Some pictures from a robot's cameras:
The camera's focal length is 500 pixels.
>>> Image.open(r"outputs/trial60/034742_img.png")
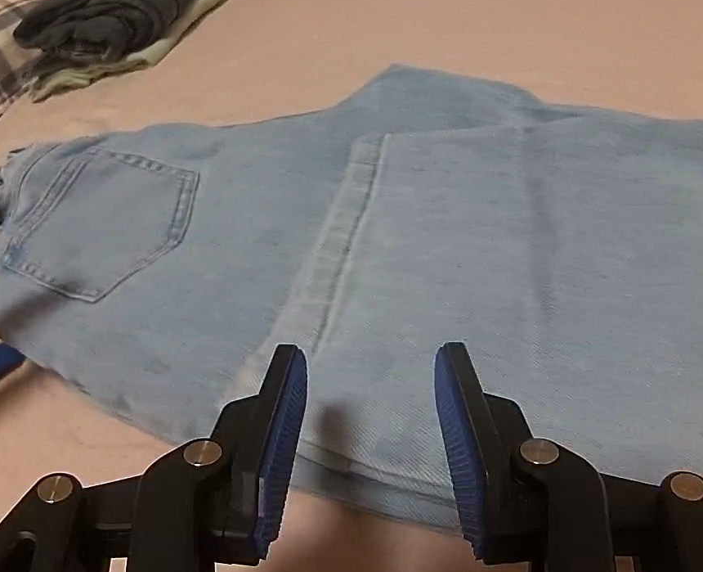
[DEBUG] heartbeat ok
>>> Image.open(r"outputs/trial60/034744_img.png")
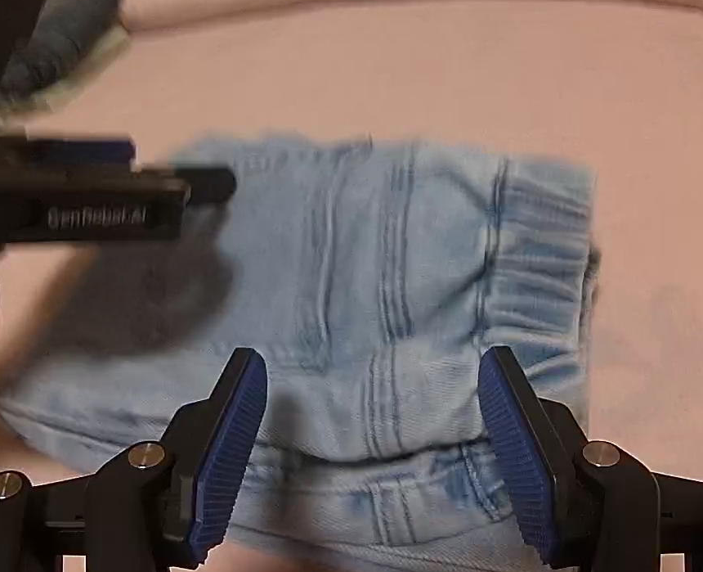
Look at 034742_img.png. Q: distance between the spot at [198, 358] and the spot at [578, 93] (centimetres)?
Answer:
Approximately 25.1 centimeters.
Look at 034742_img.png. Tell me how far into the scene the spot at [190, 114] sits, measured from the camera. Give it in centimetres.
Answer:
Approximately 38.3 centimeters.
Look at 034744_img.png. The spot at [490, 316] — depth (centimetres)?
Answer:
Approximately 15.0 centimeters.
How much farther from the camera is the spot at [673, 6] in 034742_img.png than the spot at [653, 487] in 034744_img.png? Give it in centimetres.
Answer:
24.0 centimeters.
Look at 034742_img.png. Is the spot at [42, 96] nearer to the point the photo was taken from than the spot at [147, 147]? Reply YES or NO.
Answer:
NO.
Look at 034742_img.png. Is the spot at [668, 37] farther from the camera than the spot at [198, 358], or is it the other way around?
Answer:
The spot at [668, 37].
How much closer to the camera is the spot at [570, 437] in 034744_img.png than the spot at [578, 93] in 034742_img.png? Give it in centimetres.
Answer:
18.3 centimeters.
